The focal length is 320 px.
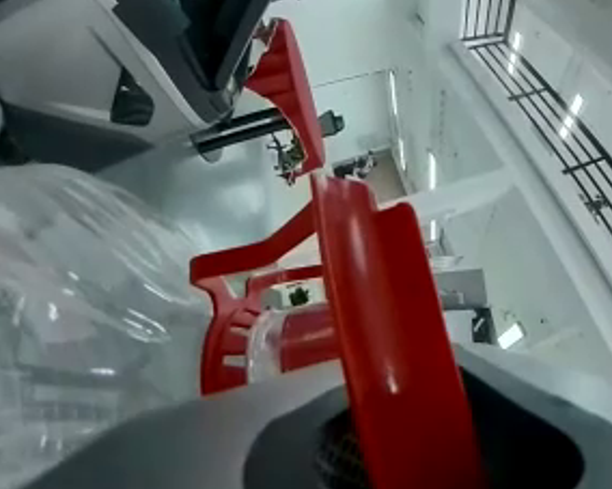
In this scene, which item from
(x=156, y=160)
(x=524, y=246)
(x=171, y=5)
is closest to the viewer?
(x=171, y=5)

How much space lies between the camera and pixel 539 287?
3221mm

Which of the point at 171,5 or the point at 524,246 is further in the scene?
the point at 524,246

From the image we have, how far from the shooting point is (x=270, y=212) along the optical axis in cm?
371.3

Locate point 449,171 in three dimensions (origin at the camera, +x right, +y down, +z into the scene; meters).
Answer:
(2.346, -1.222, 4.999)

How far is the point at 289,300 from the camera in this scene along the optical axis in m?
3.222

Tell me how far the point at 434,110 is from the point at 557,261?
145.66 inches

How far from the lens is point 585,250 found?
2.044 m

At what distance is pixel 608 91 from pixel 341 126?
16.459 feet

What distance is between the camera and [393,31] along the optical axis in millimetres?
4627

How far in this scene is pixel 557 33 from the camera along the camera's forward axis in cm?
376.2

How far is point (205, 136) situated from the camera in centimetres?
222.3

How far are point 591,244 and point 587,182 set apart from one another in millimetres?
1096

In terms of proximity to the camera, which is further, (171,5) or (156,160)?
(156,160)

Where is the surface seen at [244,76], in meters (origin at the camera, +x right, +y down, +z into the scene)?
(-0.198, -0.463, 0.895)

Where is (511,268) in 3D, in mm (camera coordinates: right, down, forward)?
(2791, 417, 3929)

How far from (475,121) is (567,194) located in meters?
1.350

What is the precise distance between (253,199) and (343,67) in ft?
11.444

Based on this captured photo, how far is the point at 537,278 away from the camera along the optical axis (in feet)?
10.554

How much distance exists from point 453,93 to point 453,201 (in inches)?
65.65

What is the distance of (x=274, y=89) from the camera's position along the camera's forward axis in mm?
1658

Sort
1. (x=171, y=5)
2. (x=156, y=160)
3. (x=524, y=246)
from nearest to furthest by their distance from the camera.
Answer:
(x=171, y=5) < (x=156, y=160) < (x=524, y=246)
